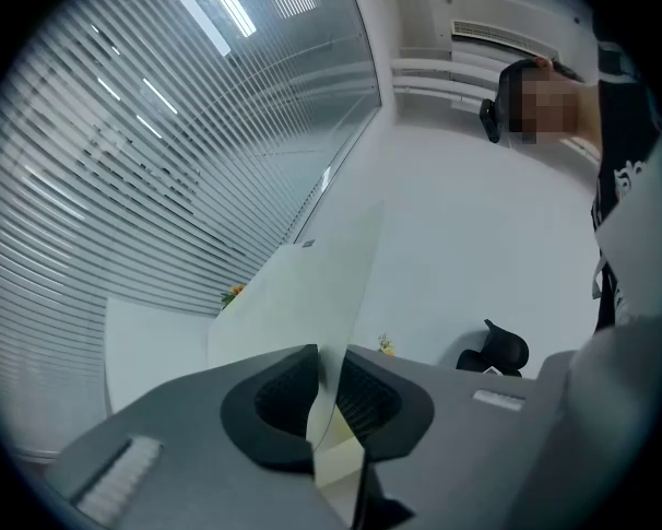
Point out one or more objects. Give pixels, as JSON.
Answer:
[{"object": "thin lid", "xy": [303, 303]}]

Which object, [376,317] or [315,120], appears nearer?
[315,120]

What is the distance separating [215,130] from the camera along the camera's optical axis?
0.292 meters

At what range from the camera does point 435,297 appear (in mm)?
718

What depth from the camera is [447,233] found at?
79.7 cm

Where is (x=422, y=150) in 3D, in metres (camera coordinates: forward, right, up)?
(1.039, 0.716, 0.891)

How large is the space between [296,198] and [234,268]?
1.259 feet

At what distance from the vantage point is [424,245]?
2.675 feet

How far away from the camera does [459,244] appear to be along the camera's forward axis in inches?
29.89

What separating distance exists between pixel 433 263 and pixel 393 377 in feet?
2.839

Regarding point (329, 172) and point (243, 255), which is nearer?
point (243, 255)

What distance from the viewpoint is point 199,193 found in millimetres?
333

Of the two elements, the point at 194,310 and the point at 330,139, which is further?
the point at 330,139

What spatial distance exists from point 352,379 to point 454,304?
844 mm

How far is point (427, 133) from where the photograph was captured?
1.089 m

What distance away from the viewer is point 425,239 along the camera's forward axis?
0.823 meters

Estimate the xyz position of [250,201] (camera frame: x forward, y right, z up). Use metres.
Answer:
(0.484, -0.261, 0.207)

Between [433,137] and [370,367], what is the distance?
1.726 meters
